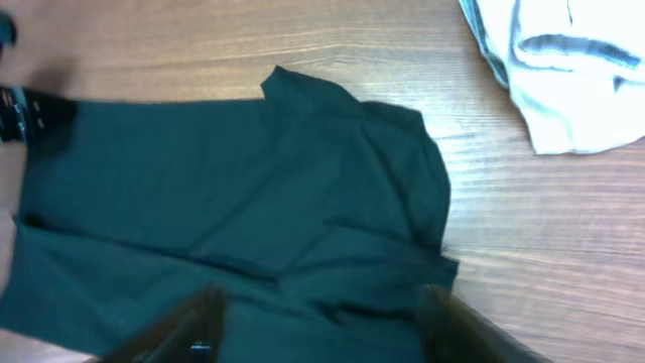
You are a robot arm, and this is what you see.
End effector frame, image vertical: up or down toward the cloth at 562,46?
up
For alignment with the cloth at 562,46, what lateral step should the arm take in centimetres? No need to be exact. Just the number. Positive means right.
+18
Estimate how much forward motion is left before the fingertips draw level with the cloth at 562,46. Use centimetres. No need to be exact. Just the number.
19
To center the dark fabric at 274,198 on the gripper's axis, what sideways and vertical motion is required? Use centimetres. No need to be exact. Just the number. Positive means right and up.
(-5, -10)
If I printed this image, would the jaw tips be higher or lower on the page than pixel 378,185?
lower
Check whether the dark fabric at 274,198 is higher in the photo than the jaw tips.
yes
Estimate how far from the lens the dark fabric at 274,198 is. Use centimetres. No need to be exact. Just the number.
38
